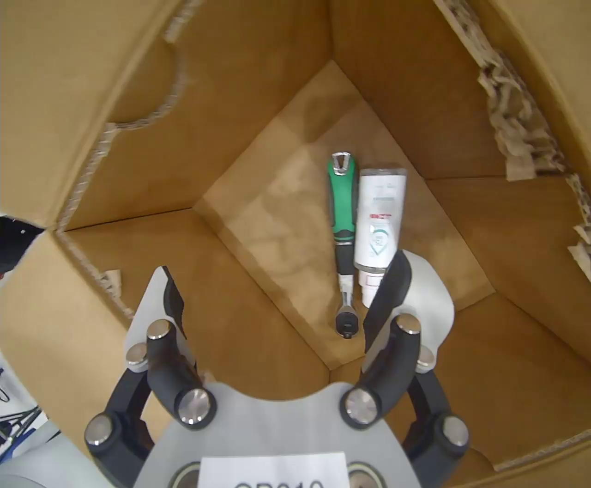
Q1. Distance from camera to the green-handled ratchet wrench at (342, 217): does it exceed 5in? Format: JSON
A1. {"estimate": true}

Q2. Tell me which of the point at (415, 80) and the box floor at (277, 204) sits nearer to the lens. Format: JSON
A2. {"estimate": "point at (415, 80)"}

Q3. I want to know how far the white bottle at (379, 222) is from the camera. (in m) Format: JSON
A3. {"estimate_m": 0.203}

